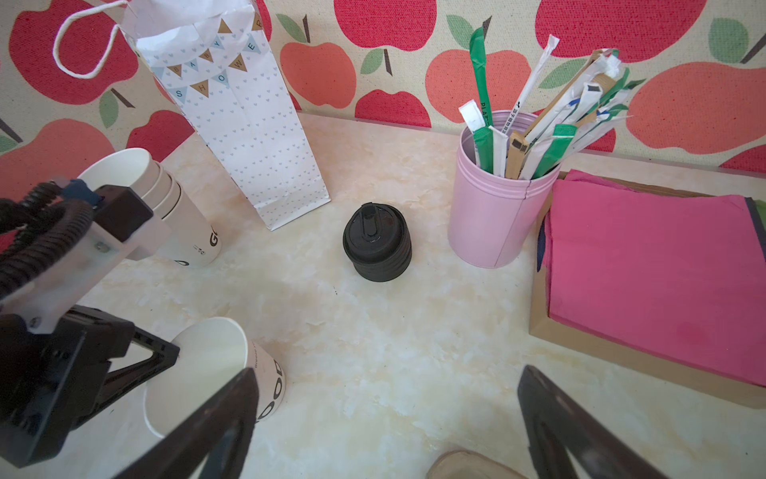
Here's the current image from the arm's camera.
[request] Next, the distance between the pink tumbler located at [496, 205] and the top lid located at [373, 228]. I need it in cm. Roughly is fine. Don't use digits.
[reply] Fifteen centimetres.
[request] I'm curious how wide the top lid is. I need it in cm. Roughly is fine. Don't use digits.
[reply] Eight centimetres.
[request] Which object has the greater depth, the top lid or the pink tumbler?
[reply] The top lid.
